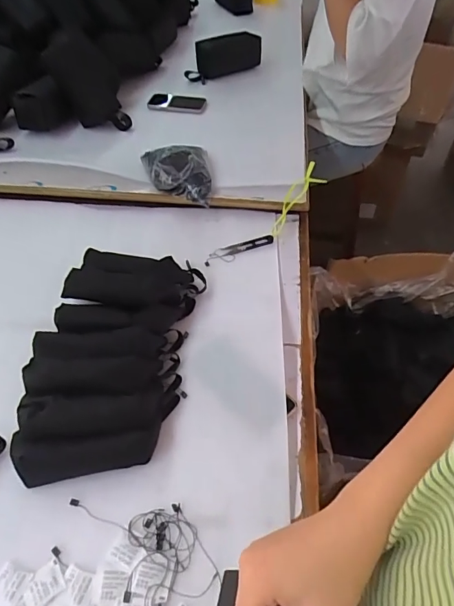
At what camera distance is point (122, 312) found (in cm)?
67.7

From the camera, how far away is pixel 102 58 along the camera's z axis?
1.157 meters

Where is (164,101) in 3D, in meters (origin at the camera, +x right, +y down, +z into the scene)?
(-0.174, -0.557, 1.224)

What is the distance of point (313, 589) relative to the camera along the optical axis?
27.8cm

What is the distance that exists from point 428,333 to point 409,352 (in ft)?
0.241

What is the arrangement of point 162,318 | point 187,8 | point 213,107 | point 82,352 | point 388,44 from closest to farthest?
point 82,352
point 162,318
point 388,44
point 213,107
point 187,8

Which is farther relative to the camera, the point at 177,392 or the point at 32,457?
the point at 177,392

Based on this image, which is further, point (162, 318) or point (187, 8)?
point (187, 8)

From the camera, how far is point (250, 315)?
0.753m

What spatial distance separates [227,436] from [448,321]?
29.47 inches

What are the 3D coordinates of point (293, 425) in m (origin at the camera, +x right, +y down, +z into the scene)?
(0.094, 0.172, 0.623)

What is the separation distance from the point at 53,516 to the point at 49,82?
34.74 inches

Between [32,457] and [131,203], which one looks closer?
[32,457]

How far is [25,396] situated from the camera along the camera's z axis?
617 mm

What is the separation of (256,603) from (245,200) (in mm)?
744

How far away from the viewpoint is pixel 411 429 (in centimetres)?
34.9

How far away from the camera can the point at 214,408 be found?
0.636 metres

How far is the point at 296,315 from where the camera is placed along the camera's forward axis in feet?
2.503

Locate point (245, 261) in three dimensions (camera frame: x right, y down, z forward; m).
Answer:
(0.036, -0.079, 0.841)

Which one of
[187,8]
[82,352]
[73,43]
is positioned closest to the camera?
[82,352]

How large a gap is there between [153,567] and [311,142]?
3.661 ft

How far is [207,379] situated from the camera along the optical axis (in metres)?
0.664

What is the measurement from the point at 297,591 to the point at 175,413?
1.197ft
